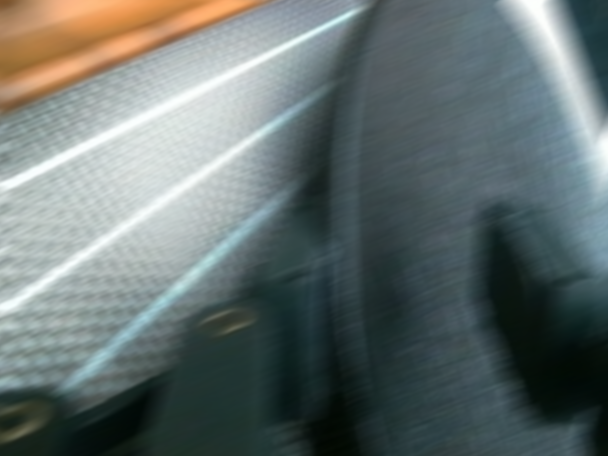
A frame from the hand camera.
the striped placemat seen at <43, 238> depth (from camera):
0.07 metres
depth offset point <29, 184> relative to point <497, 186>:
-0.09 metres
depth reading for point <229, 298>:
0.09 metres
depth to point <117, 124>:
0.08 metres
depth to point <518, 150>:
0.18 metres
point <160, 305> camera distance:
0.08 metres
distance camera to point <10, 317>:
0.07 metres
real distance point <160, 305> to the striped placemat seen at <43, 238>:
0.02 metres
